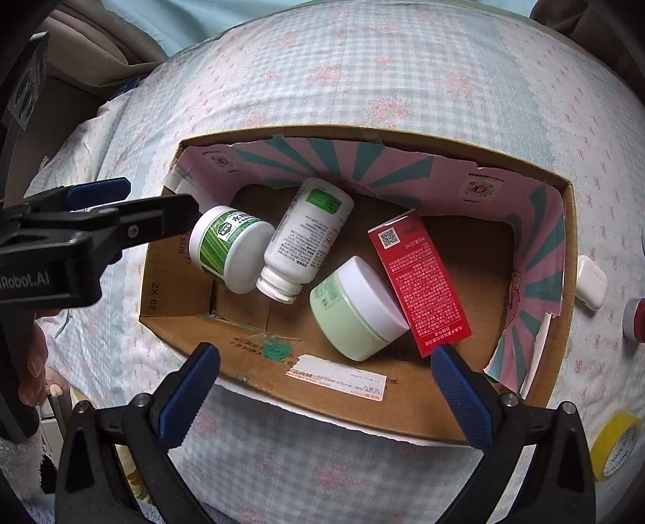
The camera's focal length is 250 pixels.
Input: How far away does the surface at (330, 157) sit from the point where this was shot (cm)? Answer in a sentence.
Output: That's 17.0 centimetres.
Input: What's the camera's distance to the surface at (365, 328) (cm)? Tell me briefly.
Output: 15.8 centimetres, roughly.
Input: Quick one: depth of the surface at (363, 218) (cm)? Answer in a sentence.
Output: It's 22.0 centimetres away.
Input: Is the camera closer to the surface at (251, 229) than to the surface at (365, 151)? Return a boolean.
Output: false
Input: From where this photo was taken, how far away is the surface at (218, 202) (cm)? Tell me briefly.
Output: Close to 24.9 centimetres.
